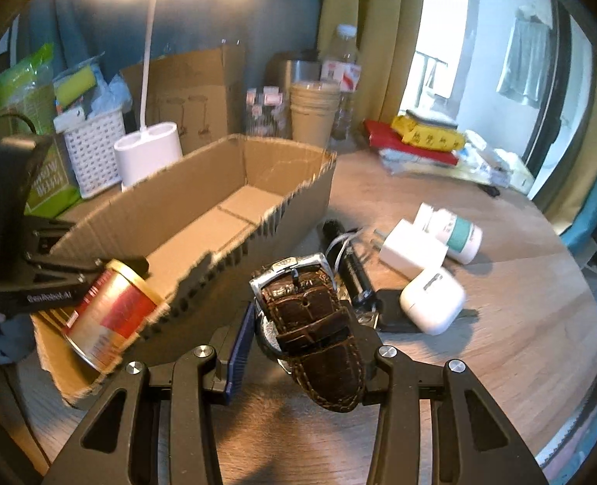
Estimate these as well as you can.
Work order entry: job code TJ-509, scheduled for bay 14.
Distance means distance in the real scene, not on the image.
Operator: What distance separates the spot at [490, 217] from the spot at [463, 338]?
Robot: 247 mm
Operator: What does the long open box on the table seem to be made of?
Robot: Corrugated cardboard
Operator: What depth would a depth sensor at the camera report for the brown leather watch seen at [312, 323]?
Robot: 84 mm
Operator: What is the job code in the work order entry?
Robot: The job code is TJ-509.
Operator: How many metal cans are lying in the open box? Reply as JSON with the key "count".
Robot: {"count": 1}
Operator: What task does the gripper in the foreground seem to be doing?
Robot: Picking up a watch
